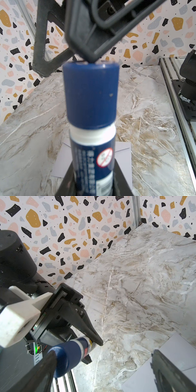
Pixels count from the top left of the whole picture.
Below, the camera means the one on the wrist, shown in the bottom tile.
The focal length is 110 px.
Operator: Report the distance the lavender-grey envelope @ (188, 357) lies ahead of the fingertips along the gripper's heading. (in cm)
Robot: About 12.7 cm.
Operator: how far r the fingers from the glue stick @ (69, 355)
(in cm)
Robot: About 3.1 cm.
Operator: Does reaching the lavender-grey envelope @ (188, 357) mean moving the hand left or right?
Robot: Right.
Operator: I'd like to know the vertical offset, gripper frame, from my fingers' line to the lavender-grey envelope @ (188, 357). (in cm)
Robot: Down 19.0 cm.
